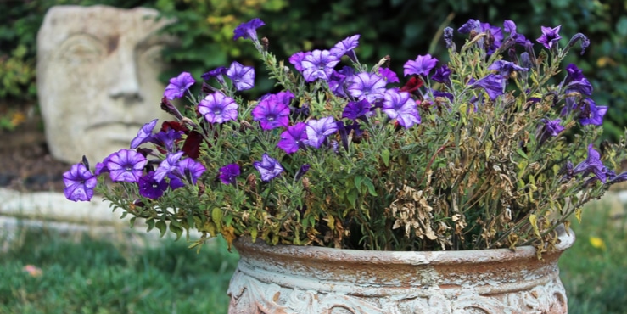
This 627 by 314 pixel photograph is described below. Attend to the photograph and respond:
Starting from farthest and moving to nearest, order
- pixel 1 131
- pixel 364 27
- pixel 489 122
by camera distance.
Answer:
1. pixel 1 131
2. pixel 364 27
3. pixel 489 122

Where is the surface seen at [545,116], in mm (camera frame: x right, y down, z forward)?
(531, -92, 1809)

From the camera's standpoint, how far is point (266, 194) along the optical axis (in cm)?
168

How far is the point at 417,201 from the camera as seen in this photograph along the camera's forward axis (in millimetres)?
1610

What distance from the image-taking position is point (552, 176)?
1.82 metres

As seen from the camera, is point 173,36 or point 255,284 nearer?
point 255,284

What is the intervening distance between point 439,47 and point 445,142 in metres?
2.83

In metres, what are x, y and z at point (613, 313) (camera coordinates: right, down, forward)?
(1.15, 0.60, 3.02)

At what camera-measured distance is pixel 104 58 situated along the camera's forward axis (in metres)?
4.86

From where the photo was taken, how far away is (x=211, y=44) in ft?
15.2

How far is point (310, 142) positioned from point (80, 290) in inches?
75.6

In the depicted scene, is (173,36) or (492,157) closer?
(492,157)

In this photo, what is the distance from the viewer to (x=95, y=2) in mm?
5500

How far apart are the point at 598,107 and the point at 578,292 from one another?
1.56 m

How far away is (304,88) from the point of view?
5.91 feet

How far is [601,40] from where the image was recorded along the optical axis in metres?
4.91

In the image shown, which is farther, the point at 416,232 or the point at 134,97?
the point at 134,97

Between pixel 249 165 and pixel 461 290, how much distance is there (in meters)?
0.53

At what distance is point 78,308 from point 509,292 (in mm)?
1940

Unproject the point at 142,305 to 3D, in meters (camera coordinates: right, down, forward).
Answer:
(-0.67, 0.58, 3.11)

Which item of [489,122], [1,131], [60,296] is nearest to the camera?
[489,122]

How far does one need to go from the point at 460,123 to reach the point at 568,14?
2.99m

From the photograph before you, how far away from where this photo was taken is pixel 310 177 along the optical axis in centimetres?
165
